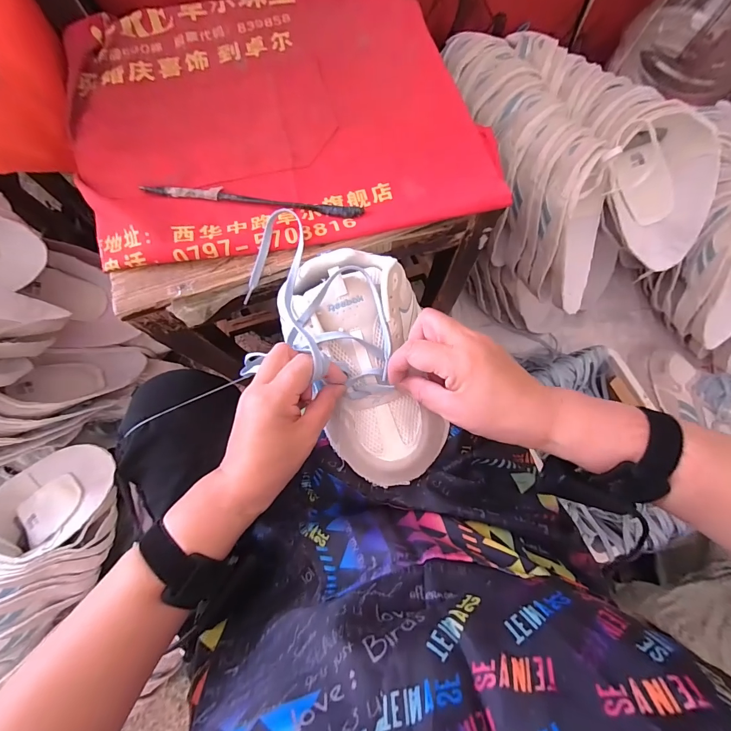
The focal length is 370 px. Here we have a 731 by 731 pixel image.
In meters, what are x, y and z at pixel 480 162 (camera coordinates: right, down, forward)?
(0.122, -0.215, 0.388)

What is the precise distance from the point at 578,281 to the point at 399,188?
0.421 metres

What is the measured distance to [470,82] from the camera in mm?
543

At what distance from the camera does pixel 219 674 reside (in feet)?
0.830

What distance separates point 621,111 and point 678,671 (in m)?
0.701

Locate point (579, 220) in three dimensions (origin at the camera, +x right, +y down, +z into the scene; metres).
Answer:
(0.355, -0.240, 0.606)

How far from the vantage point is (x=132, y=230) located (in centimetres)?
36.7

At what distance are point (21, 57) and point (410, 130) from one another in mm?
411

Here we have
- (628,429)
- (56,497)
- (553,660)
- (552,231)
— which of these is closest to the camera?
(553,660)

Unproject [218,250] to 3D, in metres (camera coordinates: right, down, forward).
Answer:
(-0.148, -0.116, 0.368)

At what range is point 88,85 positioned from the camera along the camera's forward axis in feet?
1.402

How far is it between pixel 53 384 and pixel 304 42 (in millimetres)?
630

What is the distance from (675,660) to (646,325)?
2.766 feet

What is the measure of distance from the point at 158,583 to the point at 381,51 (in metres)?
0.566

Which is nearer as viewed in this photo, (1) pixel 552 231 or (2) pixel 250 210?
(2) pixel 250 210

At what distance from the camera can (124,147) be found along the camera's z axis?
404 mm

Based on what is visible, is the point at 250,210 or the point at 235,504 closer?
the point at 235,504

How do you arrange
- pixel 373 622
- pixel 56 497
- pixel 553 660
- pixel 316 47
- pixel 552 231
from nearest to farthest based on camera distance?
pixel 553 660
pixel 373 622
pixel 316 47
pixel 552 231
pixel 56 497

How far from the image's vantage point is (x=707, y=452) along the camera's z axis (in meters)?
0.243

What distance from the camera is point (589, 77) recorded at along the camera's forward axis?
586mm

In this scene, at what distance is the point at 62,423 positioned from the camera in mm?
603

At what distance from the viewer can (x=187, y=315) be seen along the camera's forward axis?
38.5cm

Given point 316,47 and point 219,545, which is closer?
point 219,545
